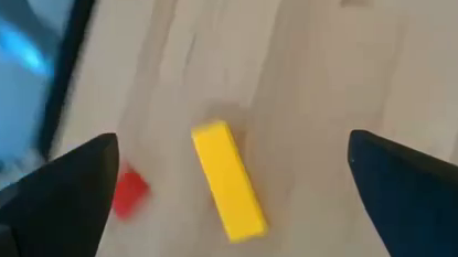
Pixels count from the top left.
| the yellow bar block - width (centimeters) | 3.3 |
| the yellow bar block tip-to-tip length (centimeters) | 9.1 |
